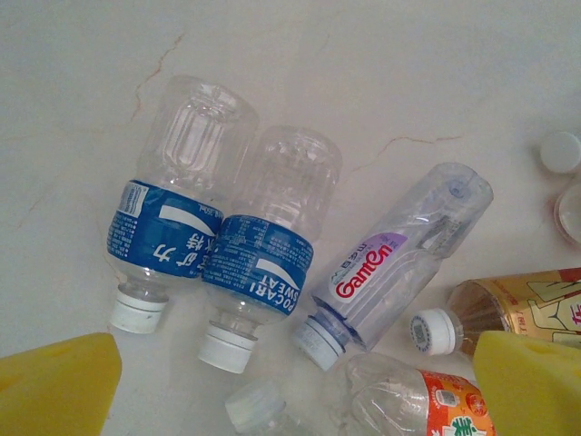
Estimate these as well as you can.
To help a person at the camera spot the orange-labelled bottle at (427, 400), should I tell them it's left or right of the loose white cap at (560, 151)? left
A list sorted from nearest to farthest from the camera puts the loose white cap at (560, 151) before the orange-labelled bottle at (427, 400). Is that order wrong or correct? wrong
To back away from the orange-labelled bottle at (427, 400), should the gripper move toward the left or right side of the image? left
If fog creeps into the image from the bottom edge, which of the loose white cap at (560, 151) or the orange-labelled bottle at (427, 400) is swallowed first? the orange-labelled bottle
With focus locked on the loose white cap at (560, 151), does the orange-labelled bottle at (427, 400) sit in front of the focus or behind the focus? in front of the focus
